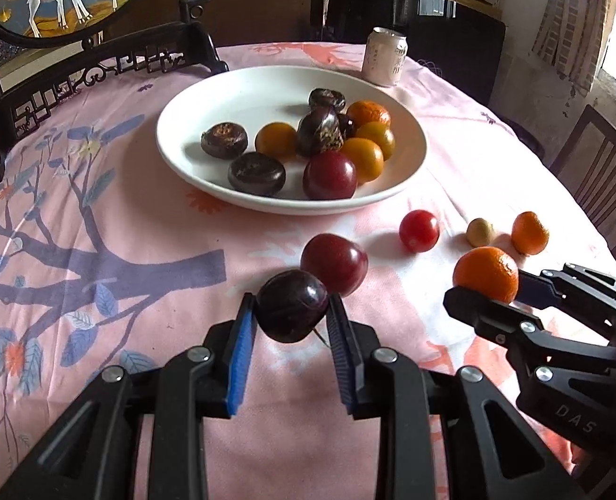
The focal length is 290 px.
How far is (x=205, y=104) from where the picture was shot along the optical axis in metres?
0.271

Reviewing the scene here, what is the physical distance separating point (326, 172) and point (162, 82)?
35.0 centimetres

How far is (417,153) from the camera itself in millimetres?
238

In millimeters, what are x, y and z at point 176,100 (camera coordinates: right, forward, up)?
(-132, 242, 149)

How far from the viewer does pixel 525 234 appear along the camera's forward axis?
0.200 m

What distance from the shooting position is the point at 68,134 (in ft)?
0.830

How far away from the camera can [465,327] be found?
171 mm

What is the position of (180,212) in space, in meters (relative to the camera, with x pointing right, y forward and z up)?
(-0.094, 0.200, 0.027)

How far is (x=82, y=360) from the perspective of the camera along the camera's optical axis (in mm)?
127

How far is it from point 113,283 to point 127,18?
3.711 feet

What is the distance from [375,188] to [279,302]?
0.499ft

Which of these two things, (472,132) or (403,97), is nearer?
(472,132)

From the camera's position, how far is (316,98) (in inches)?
11.11

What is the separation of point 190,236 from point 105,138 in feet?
0.615

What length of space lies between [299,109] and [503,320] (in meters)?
0.291

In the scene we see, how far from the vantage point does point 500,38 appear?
34.77 inches

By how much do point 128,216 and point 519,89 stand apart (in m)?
1.690

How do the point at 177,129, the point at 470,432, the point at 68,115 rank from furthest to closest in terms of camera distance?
the point at 68,115 > the point at 177,129 > the point at 470,432

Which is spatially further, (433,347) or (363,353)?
(433,347)

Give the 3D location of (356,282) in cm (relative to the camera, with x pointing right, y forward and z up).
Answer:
(2.7, 16.1, -1.8)

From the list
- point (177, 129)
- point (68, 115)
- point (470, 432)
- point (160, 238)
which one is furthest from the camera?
point (68, 115)

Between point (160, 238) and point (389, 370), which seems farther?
point (160, 238)

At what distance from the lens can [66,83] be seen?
256 millimetres
